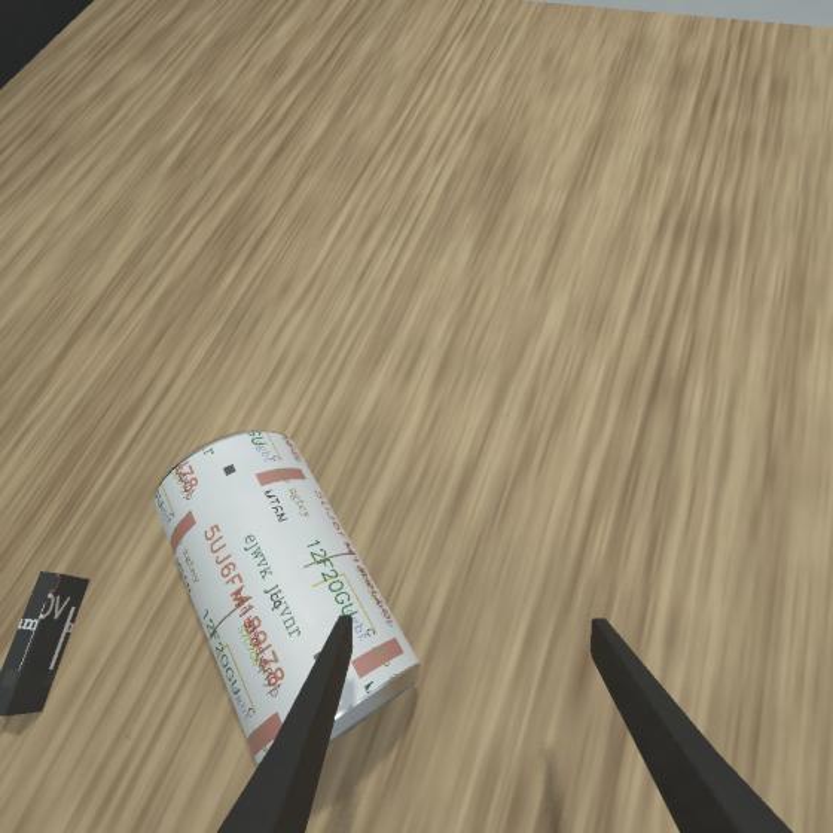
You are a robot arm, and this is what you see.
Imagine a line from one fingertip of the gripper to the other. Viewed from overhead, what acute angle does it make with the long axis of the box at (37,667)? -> 84 deg
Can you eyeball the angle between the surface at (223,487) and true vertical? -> 83 deg
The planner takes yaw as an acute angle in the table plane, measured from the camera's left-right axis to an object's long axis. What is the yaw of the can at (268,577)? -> 58 deg
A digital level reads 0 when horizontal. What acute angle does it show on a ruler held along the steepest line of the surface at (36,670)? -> 90 deg
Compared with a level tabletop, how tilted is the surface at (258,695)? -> 28 deg
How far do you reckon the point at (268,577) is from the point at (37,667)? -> 0.14 m
